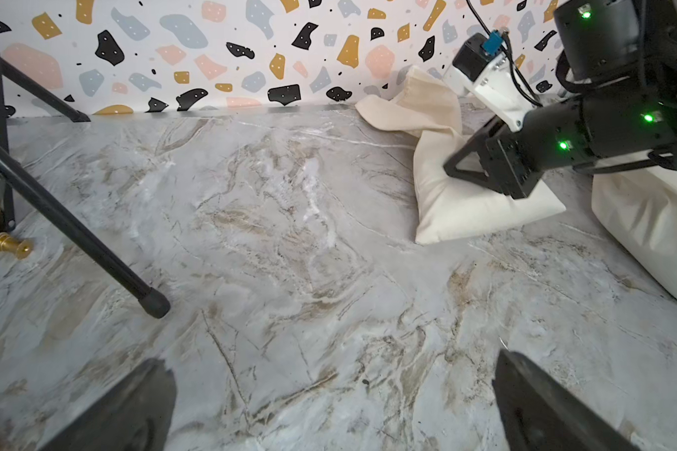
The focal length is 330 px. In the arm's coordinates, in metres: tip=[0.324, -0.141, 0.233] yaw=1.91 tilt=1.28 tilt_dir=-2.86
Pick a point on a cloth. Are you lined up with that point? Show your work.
Cloth: pixel (464, 210)
Where the gripper would land if it went straight down: below the picture
Error right in the picture ≈ 0.192 m
Error up in the picture ≈ 0.237 m
Picture right, in the arm's axes = (cos(yaw), sin(yaw)) = (cos(1.91), sin(1.91)) = (-0.333, 0.943)
Picture up, in the arm's axes = (-sin(yaw), cos(yaw)) = (-0.943, -0.333)
Move = error right × picture right + error up × picture up = 0.192 × (-0.333, 0.943) + 0.237 × (-0.943, -0.333) = (-0.287, 0.102) m
Goal = tip + move = (0.324, -0.141) + (-0.287, 0.102) = (0.037, -0.039) m
Length of the move = √((-0.287)² + 0.102²) = 0.305 m
Lined up (within 0.02 m)? 0.305 ≥ 0.02, so no
